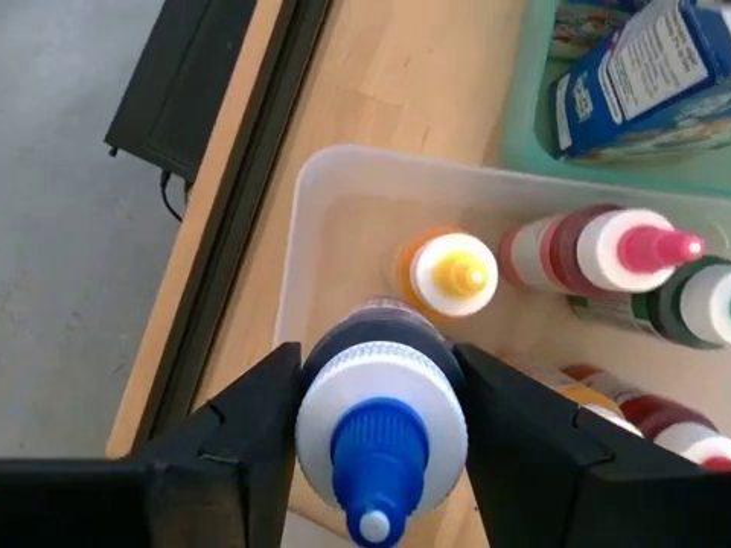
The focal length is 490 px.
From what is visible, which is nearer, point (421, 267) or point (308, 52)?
point (421, 267)

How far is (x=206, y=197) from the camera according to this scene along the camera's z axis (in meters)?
0.24

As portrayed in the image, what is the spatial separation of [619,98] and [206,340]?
0.670 feet

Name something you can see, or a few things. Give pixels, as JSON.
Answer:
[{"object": "clear bin", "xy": [325, 198]}]

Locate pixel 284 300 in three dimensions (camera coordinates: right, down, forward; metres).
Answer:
(-0.032, 0.010, 0.190)

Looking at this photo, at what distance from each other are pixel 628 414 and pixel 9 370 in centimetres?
129.1

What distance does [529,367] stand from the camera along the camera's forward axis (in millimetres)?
250

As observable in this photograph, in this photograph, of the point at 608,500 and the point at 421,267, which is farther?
the point at 421,267

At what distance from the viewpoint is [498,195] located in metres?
0.22

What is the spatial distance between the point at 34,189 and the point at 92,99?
0.24 metres

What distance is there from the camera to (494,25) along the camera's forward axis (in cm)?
25.7

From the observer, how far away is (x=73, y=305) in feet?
3.52

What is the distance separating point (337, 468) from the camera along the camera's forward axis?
71 millimetres

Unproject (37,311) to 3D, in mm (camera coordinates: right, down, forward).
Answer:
(-755, 86, 1072)

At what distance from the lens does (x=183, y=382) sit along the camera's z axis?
0.792 feet

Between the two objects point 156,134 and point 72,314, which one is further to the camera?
point 72,314

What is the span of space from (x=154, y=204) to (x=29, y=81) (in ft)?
1.32

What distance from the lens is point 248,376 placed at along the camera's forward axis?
3.32 inches
